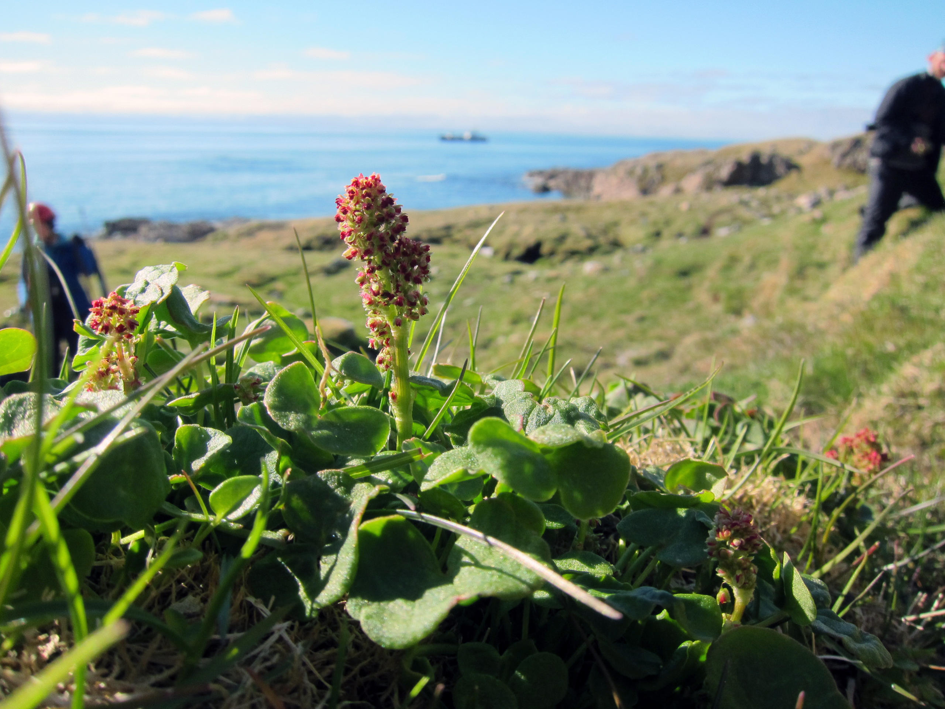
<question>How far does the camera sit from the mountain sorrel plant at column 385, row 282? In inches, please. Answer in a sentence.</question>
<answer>The camera is separated from the mountain sorrel plant at column 385, row 282 by 7.7 in.</answer>
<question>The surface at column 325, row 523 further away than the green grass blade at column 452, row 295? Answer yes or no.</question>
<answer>No.</answer>
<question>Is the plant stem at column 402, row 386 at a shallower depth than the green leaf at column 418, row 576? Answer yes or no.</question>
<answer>No.</answer>
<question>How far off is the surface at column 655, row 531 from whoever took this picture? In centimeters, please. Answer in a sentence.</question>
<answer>From the viewpoint of this photo, the surface at column 655, row 531 is 19.8 cm away.</answer>
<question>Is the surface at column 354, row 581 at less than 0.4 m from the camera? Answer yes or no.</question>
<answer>Yes.</answer>
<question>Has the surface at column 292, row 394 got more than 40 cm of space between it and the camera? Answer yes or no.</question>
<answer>No.</answer>
